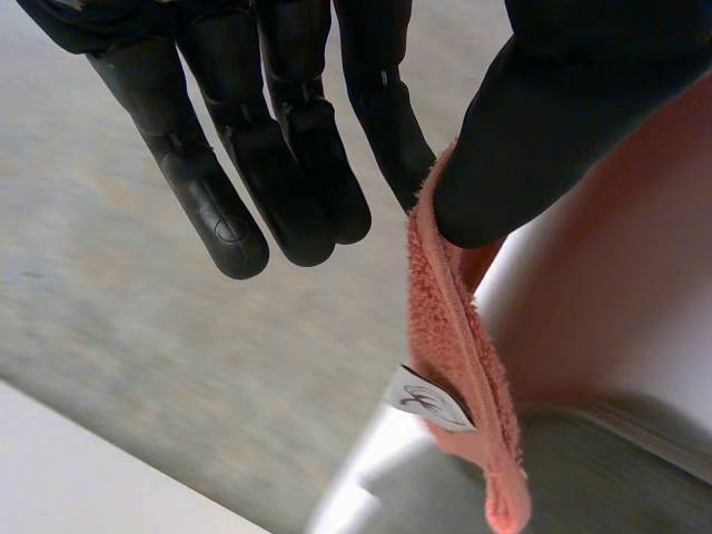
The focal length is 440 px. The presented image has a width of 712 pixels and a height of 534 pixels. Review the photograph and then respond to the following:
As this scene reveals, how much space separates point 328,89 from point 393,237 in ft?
0.712

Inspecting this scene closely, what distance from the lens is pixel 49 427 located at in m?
0.518

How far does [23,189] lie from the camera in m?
0.525

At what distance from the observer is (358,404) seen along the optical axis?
0.594 metres

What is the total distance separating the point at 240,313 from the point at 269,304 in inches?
1.53

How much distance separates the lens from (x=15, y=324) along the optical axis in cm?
52.5

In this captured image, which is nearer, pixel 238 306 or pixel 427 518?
pixel 427 518

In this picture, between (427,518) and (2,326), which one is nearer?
(427,518)

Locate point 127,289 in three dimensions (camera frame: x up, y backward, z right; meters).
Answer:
(-0.024, -0.546, -0.289)

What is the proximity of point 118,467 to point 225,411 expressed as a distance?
135 millimetres

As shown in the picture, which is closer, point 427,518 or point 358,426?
point 427,518

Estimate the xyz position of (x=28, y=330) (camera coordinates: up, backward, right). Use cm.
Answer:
(-7.4, -52.8, -40.1)

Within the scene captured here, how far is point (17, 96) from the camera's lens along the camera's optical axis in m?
0.522

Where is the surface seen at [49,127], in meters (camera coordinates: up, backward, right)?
(0.175, -0.529, -0.376)

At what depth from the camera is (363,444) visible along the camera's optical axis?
0.585 m

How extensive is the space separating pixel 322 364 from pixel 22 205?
41.8 centimetres

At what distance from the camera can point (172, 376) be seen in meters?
0.556

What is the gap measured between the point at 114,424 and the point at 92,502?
0.093 meters

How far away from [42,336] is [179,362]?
165 mm

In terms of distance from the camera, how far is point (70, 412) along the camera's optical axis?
1.758 ft

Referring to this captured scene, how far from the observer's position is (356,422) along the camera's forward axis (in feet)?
1.948
